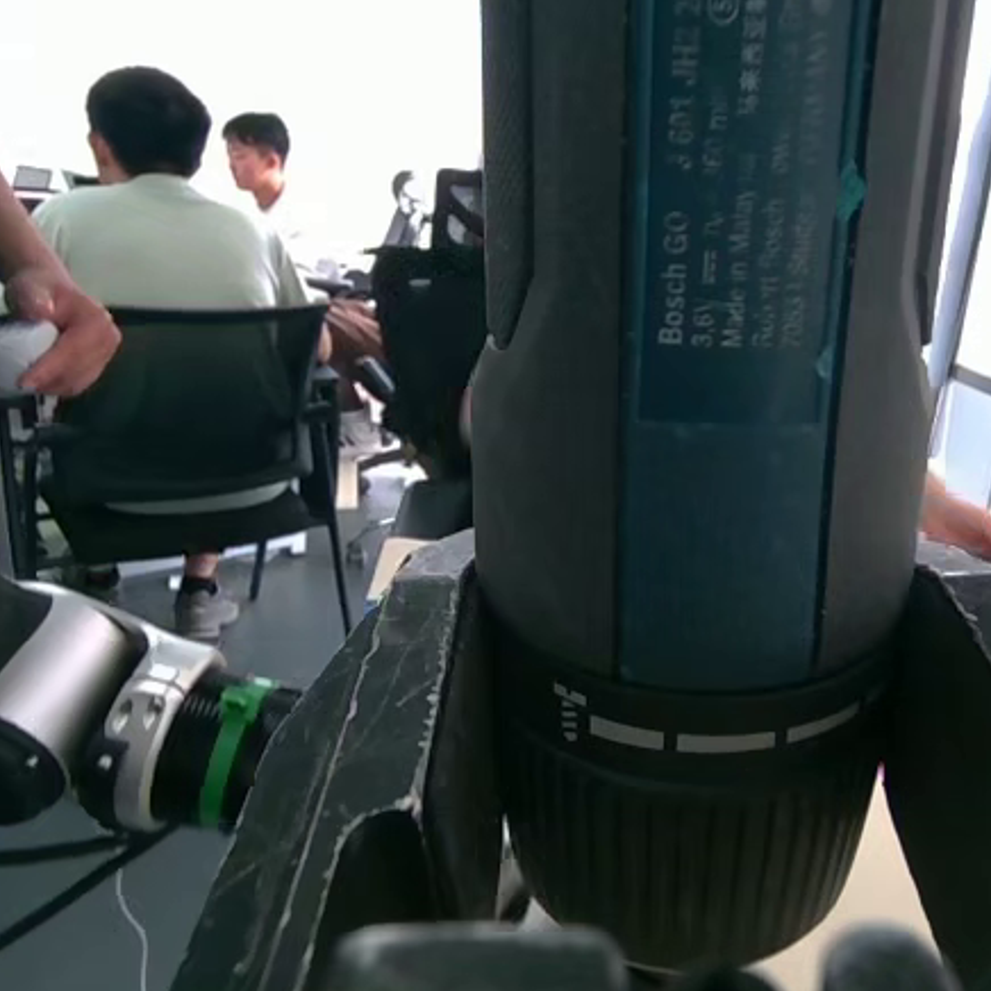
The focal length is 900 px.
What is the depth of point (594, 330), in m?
0.063
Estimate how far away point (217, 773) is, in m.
0.316
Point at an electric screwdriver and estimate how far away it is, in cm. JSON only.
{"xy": [721, 96], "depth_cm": 5.8}
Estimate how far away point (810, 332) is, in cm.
6.2
